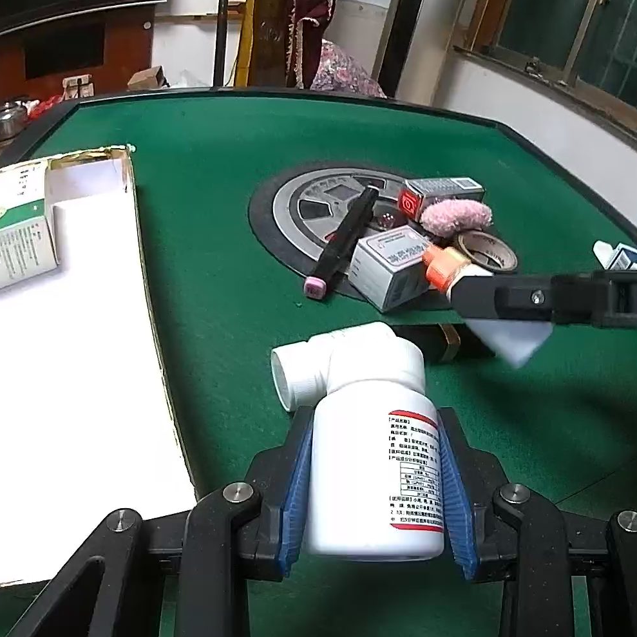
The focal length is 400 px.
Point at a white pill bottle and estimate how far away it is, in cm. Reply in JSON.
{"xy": [376, 490], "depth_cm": 8.7}
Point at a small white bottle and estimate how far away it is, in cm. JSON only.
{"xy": [297, 368], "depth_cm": 17.2}
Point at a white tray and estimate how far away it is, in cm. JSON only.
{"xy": [68, 415], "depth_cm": 14.9}
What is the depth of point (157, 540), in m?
0.06
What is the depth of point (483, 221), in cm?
31.7
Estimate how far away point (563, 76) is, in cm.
132.5
